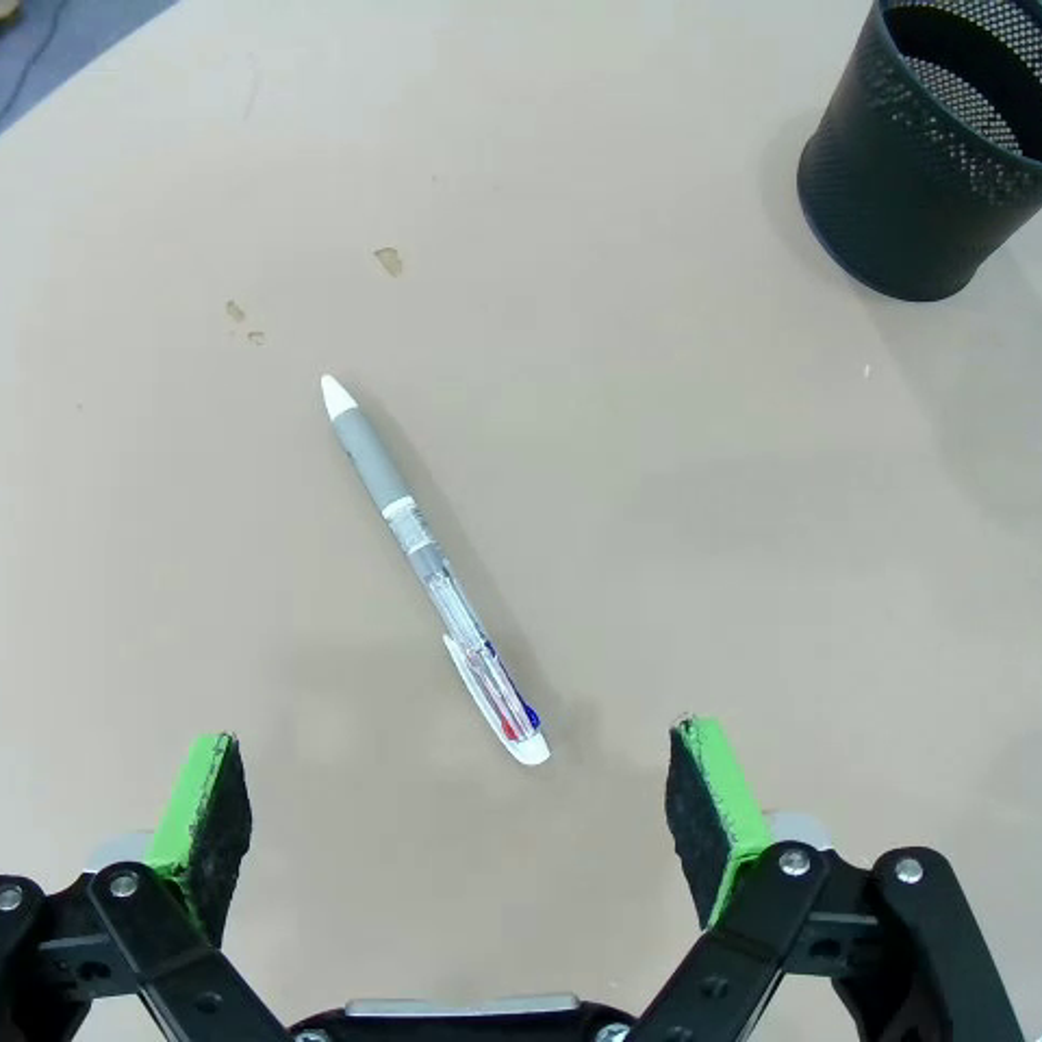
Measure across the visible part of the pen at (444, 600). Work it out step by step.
Real size ≈ 13.9 cm
Edges: (321, 381), (535, 762)
Apparent size = sqrt((535 - 321)^2 + (762 - 381)^2) = 437 px
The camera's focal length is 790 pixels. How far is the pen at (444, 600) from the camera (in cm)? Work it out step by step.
Depth = focal length * real size / apparent size = 790 * 13.9 / 437 = 25.1 cm
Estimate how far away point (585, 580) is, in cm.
24.3
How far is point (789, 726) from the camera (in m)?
0.229
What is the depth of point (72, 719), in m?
0.262
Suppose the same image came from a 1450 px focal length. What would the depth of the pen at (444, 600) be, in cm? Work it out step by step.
Depth = focal length * real size / apparent size = 1450 * 13.9 / 437 = 46.1 cm
